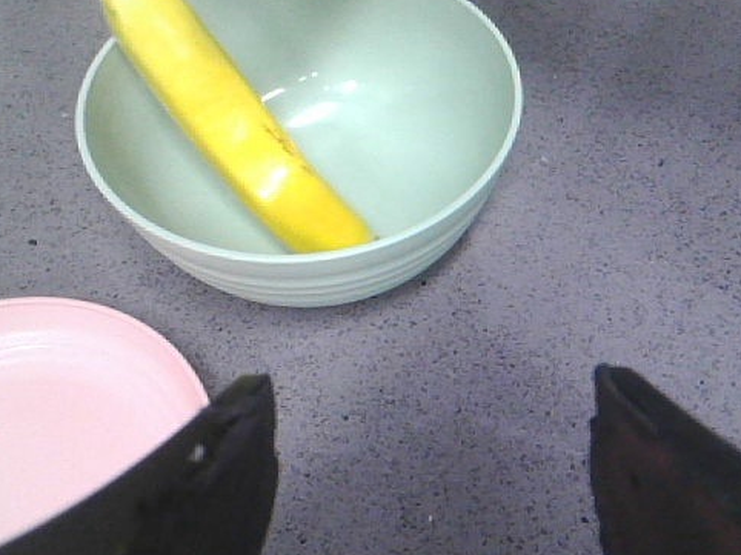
Measured left/right from the fingertips, the bowl located at (x=389, y=76) sits 1.8 centimetres to the left.
Measured left/right from the fingertips, the plate located at (x=57, y=389) sits 16.4 centimetres to the left.
The camera depth at the plate located at (x=57, y=389) is 34.4 centimetres.
